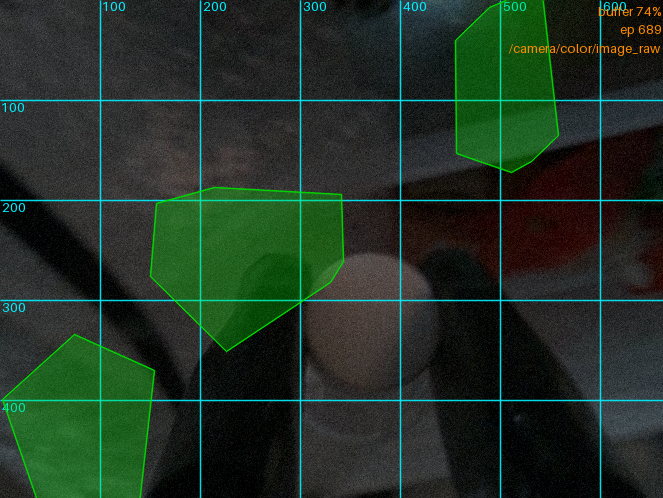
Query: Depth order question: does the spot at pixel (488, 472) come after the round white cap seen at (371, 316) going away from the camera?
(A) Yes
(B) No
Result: (B) No
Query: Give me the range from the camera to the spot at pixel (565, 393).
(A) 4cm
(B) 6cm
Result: (B) 6cm
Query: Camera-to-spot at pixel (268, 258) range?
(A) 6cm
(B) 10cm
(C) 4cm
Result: (B) 10cm
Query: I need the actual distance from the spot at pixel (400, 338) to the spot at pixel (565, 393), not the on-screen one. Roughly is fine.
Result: 3cm
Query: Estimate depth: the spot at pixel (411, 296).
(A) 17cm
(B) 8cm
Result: (B) 8cm
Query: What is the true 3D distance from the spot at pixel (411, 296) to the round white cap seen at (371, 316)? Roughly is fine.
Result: 1cm
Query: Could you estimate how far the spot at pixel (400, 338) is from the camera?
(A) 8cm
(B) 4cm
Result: (A) 8cm
